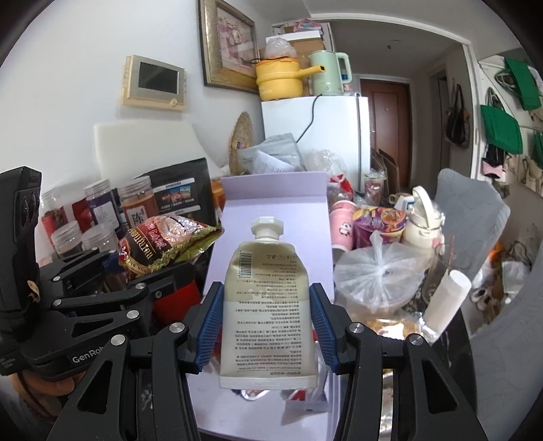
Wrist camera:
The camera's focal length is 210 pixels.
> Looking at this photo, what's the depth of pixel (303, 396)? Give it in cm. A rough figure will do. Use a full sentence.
Measured from the camera, pixel (303, 396) is 19 centimeters away.
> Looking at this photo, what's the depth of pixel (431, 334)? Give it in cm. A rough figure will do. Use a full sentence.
Measured from the camera, pixel (431, 334) is 24 centimeters away.
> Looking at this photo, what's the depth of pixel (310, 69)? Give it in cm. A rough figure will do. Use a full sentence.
Measured from the camera, pixel (310, 69) is 66 centimeters away.
